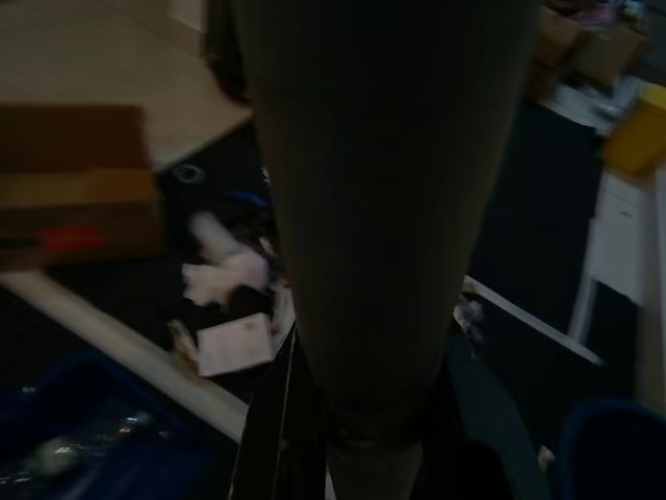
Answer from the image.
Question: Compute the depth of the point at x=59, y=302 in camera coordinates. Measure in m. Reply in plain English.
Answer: The distance between the lens and the point at x=59, y=302 is 0.866 meters.

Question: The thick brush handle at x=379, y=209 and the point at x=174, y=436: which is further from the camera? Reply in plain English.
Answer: Between the thick brush handle at x=379, y=209 and the point at x=174, y=436, the one lying at greater depth is the point at x=174, y=436.

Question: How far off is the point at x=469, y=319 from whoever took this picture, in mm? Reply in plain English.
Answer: In this image, the depth of the point at x=469, y=319 is roughly 1021 millimeters.

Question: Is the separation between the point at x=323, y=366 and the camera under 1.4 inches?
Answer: no

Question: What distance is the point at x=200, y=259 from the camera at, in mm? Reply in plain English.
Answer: The distance between the lens and the point at x=200, y=259 is 1002 millimeters.

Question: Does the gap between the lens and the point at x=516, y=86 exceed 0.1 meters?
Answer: no

